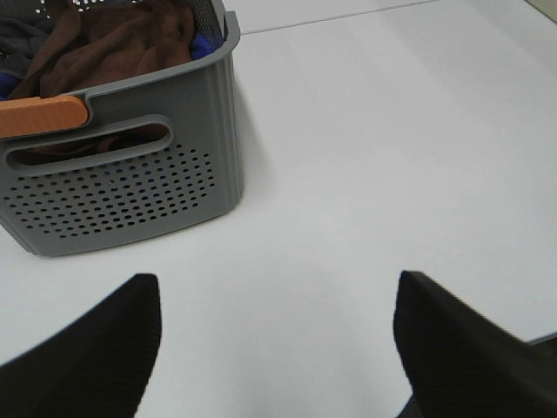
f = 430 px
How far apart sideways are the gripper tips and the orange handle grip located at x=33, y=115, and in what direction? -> 16.1 cm left.
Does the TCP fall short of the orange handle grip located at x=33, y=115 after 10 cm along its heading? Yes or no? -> Yes.
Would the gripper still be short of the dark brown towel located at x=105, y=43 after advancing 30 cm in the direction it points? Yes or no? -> Yes.
